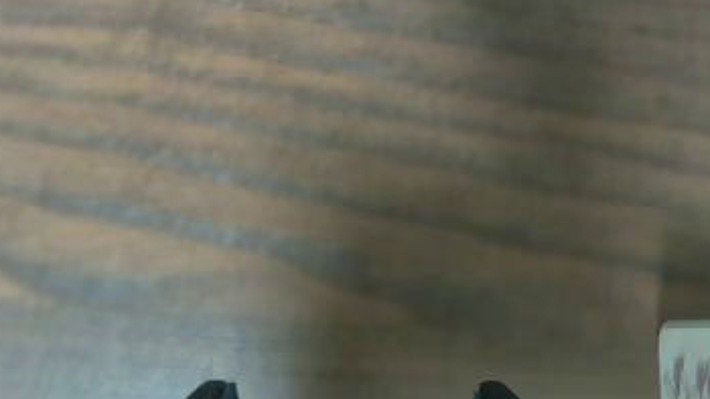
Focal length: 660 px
Prompt: Distance of the point at column 167, row 165 from the lens?
a: 16 cm
b: 28 cm
c: 9 cm
d: 50 cm
Response: a

Prompt: If I'm looking through this camera, how far away is the point at column 392, row 248?
a: 15 cm
b: 8 cm
Response: a

Prompt: Depth to the point at column 382, row 45, please.
a: 16 cm
b: 26 cm
c: 41 cm
d: 10 cm
Response: a

Prompt: Could you tell me how far apart the point at column 382, row 45 and the point at column 167, row 165 really are?
a: 6 cm
b: 10 cm
Response: a

Prompt: Give me the range from the camera to the point at column 579, row 237.
a: 31 cm
b: 16 cm
c: 62 cm
d: 8 cm
Response: b

Prompt: Estimate the camera's range to the point at column 3, row 183.
a: 8 cm
b: 16 cm
c: 4 cm
Response: b

